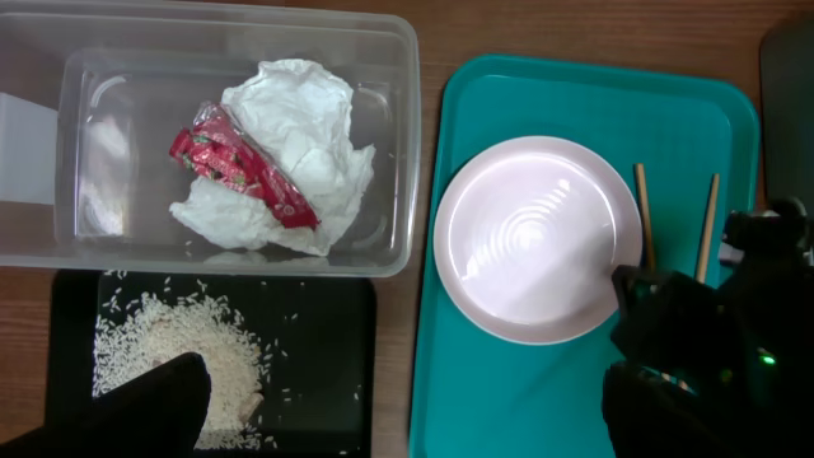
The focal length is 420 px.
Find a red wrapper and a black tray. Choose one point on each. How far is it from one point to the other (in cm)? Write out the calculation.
Red wrapper: at (235, 166), depth ~ 35.2 cm
Black tray: at (330, 344), depth ~ 38.4 cm
Gap in the image plane ~ 17.7 cm
Depth gap = 38.4 - 35.2 = 3.2 cm
Straight-line distance = sqrt(gap in the image plane**2 + depth gap**2) = sqrt(17.7**2 + 3.2**2) = 18.0 cm
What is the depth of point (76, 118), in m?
0.367
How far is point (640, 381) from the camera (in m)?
0.083
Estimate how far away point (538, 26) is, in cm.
40.0
